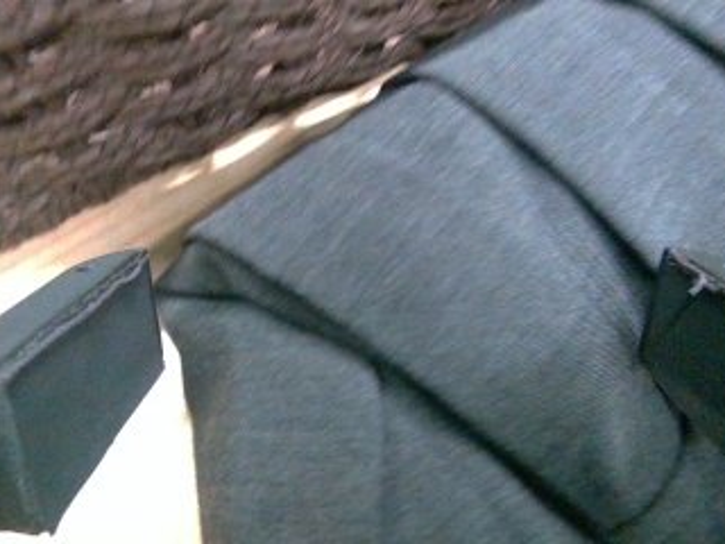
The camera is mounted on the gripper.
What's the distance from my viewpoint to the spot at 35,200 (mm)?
112
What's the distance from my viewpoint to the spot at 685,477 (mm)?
94
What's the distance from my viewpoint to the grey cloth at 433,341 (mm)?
99
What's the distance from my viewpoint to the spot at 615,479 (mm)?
94
